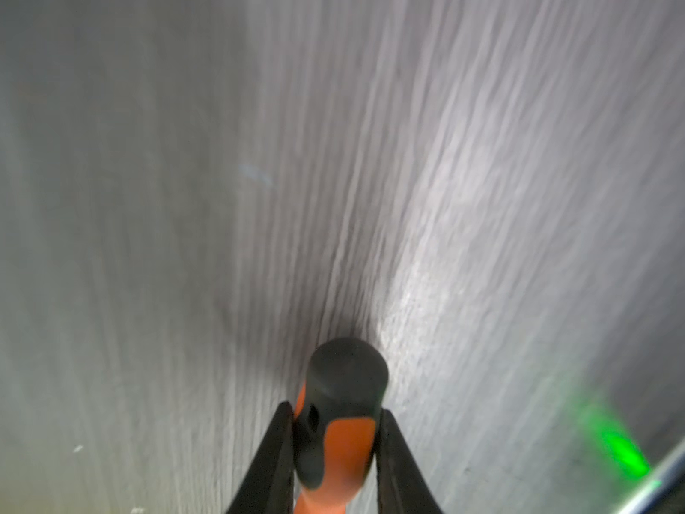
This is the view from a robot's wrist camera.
quick check: the spot at [170, 442] or the spot at [59, 160] closer to cam? -> the spot at [59, 160]
how far away is the spot at [42, 326] from the camera in this shot -> 9.6 centimeters
In this picture, how far from the camera is the spot at [467, 109]? -> 6.7 centimeters
In this image, is the spot at [397, 127] over 10 centimeters away from the camera? Reply YES or NO. -> NO
Please report the distance between the lens and the spot at [324, 187]. -> 7.6 centimeters
